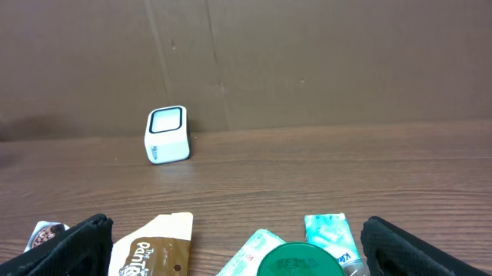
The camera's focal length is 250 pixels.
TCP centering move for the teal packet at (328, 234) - right 9.5 centimeters, then down 14.5 centimeters
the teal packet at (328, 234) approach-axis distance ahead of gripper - 13.8 centimeters
